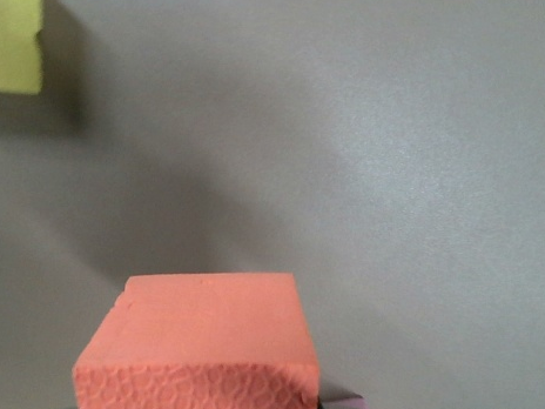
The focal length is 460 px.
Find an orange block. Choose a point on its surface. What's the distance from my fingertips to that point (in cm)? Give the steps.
Where the fingertips would meet: at (210, 377), depth ≈ 16.4 cm
Orange block: at (196, 374), depth ≈ 11.4 cm
Ahead = object depth - fingertip depth = 11.4 - 16.4 = -5.0 cm
Right of the fingertips ≈ 0.0 cm
Down from the fingertips ≈ -1.9 cm
Total distance = √(ahead² + right² + down²) = √((-5.0)² + 0.0² + (-1.9)²) = 5.3 cm
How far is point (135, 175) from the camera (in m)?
0.25
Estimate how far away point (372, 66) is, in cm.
23.1
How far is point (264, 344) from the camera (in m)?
0.12
